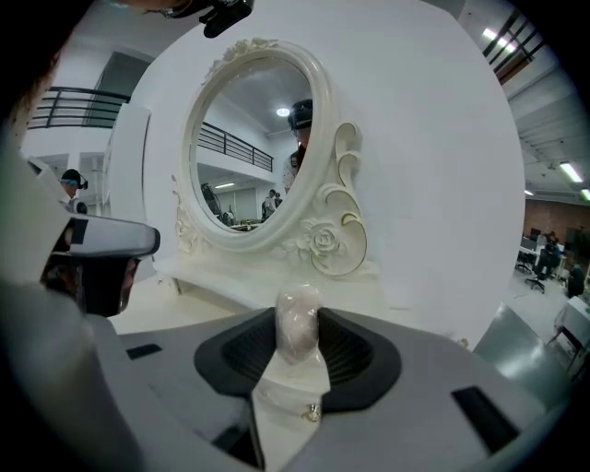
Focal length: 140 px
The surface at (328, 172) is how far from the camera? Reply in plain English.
Approximately 24.4 cm.
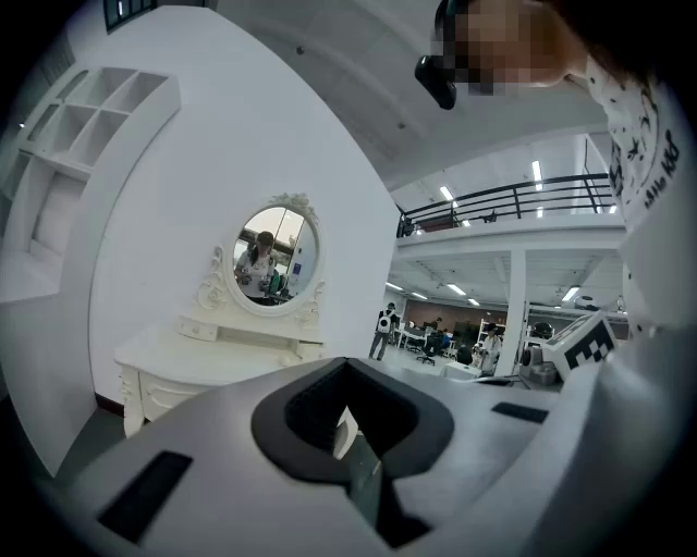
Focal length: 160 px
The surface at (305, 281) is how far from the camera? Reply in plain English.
Approximately 95.8 cm.
